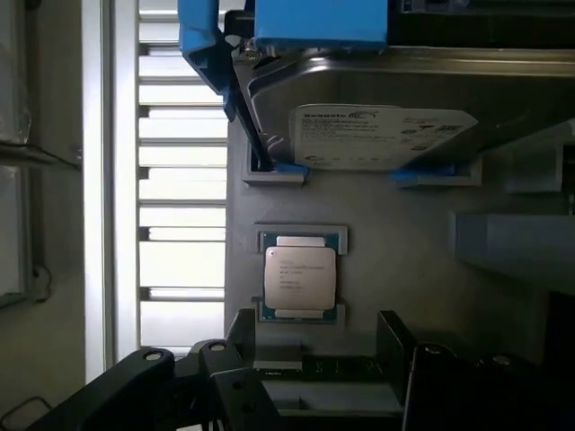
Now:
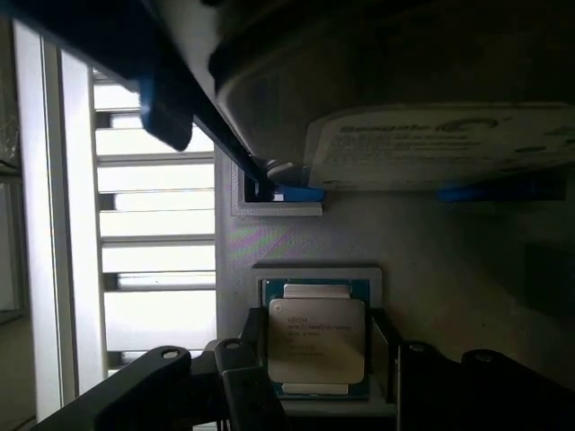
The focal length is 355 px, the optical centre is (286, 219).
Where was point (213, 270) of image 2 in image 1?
[224, 226]
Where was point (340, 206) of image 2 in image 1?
[319, 180]
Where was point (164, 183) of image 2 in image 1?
[189, 160]
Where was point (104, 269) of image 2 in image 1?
[141, 224]
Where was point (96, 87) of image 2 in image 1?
[140, 86]
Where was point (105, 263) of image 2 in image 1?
[141, 219]
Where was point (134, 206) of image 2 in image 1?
[164, 177]
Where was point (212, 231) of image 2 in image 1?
[224, 197]
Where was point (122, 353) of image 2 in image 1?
[150, 289]
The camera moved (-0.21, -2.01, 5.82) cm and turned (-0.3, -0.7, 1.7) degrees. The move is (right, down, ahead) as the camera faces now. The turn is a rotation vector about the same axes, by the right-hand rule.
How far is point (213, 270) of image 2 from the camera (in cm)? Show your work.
Same point in image 1: (224, 226)
Lens distortion: small
Corrected for the turn = (224, 226) rotated by (0.3, 0.7, -1.7) degrees = (229, 226)
Parallax in y = 226 − 270 = -44 px
Pixels from centre = 226 − 219 = 7 px
Depth = (focal length × move down − pixels from centre × move ahead) ÷ parallax = (355 × (-2.01) − 7 × 5.82) ÷ (-44) = (-713.55 − 40.74) ÷ (-44) = -754.29 ÷ (-44) = 17.1 cm
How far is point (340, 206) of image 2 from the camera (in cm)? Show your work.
Same point in image 1: (319, 180)
Lens distortion: small
Corrected for the turn = (319, 180) rotated by (0.3, 0.7, -1.7) degrees = (322, 177)
Parallax in y = 177 − 206 = -29 px
Pixels from centre = 177 − 219 = -42 px
Depth = (focal length × move down − pixels from centre × move ahead) ÷ parallax = (355 × (-2.01) − (-42) × 5.82) ÷ (-29) = (-713.55 − (-244.44)) ÷ (-29) = -469.11 ÷ (-29) = 16.2 cm
